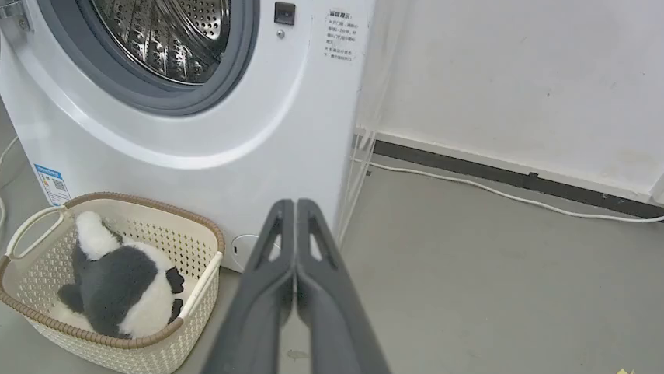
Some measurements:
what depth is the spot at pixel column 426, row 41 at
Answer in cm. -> 88.7 centimetres
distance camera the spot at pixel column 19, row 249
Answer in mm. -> 513 millimetres
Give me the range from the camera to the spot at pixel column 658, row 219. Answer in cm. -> 96.4 centimetres
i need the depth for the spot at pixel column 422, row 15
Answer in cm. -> 85.8 centimetres
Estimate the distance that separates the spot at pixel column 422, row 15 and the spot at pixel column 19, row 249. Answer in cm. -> 87.9 centimetres
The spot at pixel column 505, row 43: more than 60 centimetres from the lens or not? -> yes
